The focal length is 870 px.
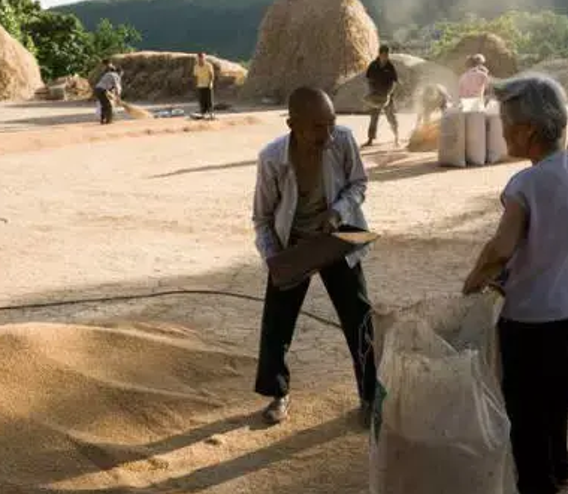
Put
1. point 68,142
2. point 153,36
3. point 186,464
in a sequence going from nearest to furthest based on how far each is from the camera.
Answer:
point 186,464
point 68,142
point 153,36

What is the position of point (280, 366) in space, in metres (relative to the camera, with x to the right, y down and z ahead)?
(-0.01, 0.47, 3.37)

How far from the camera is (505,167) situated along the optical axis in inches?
369

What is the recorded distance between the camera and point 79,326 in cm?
400

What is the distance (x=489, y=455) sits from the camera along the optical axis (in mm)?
2159

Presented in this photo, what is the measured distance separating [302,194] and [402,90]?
47.9 feet

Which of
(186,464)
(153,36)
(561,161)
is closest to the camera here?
(561,161)

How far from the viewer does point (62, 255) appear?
20.9 feet

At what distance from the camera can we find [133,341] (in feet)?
12.9

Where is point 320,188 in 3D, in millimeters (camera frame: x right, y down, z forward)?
(133, -210, 3149)

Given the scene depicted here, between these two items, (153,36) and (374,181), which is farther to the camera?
(153,36)

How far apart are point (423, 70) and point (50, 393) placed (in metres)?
15.0

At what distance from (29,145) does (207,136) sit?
2657mm

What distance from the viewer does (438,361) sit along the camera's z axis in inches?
82.4

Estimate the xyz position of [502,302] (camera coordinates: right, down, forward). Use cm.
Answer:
(62, 16, 243)

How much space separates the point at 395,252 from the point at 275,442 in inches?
115

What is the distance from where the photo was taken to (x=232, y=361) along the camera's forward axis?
4.03 meters

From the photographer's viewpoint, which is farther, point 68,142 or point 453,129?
point 68,142

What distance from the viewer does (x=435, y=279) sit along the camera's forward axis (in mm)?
5316

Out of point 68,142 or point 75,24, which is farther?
point 75,24

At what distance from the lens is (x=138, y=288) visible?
5.37 meters

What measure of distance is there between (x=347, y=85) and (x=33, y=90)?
9.67 meters

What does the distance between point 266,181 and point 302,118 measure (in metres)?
0.27
